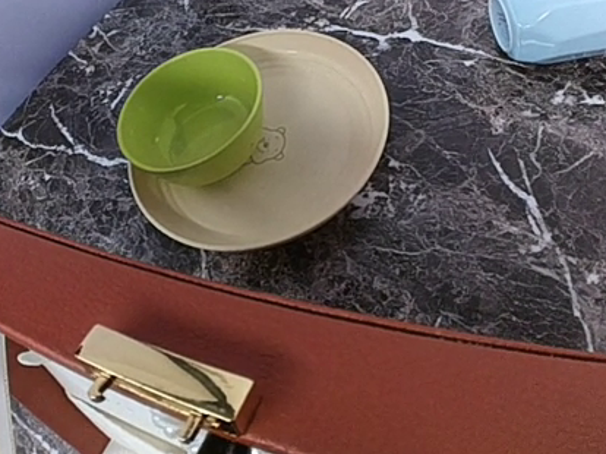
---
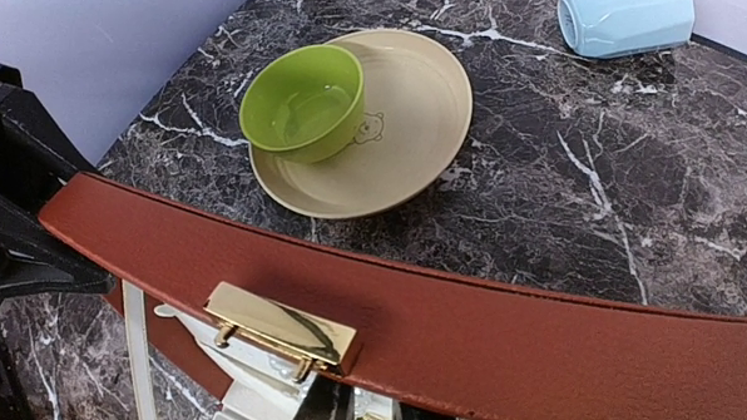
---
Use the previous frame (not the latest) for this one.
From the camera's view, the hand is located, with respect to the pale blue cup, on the left.
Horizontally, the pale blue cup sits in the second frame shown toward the right.
